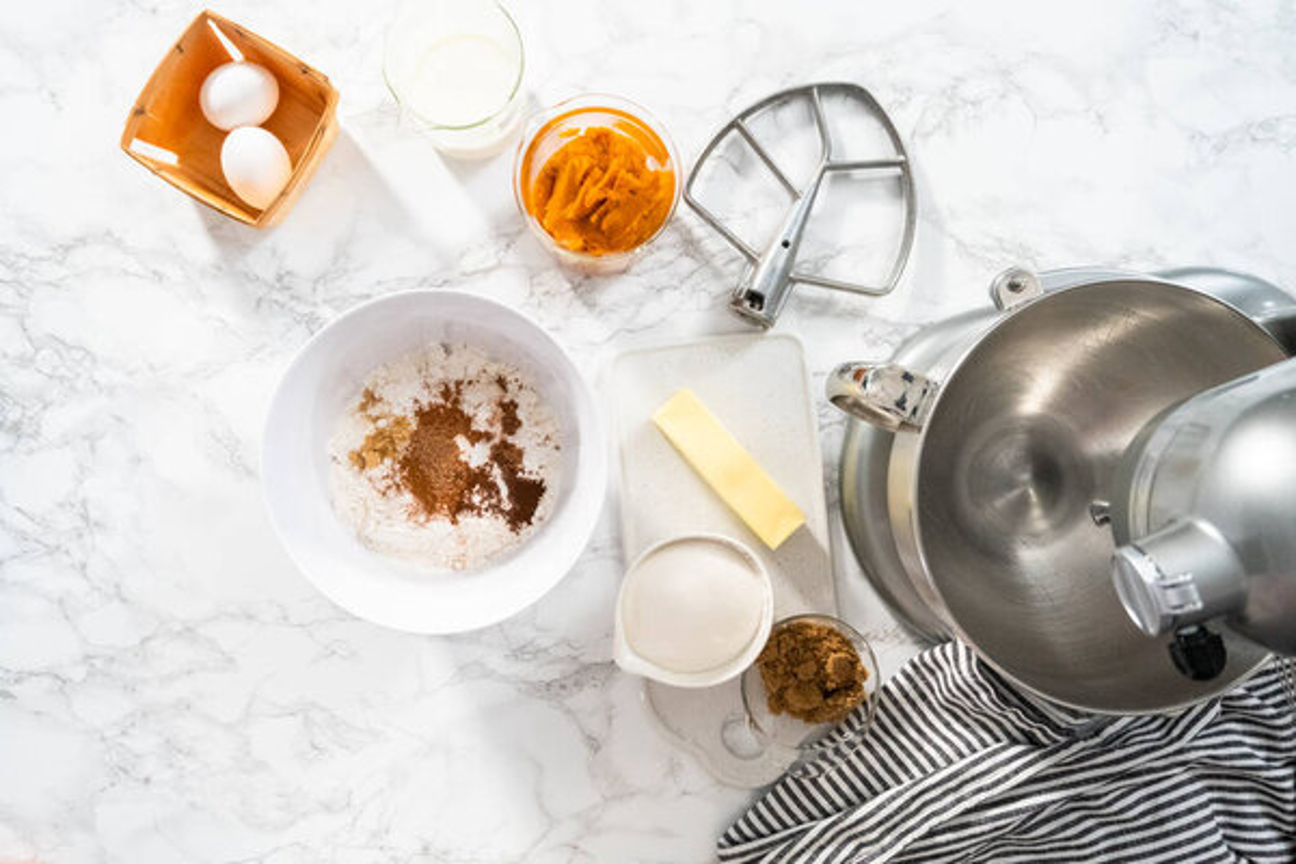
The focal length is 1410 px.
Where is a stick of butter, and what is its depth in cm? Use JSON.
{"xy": [729, 467], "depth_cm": 93.7}
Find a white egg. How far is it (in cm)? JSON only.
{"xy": [255, 165], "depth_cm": 89.4}
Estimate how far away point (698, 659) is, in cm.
88.9
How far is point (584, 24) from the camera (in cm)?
95.6
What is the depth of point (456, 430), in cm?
92.0
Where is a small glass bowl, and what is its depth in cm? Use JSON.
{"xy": [562, 132], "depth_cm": 93.3}
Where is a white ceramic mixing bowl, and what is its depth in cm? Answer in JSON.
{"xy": [340, 392], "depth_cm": 91.2}
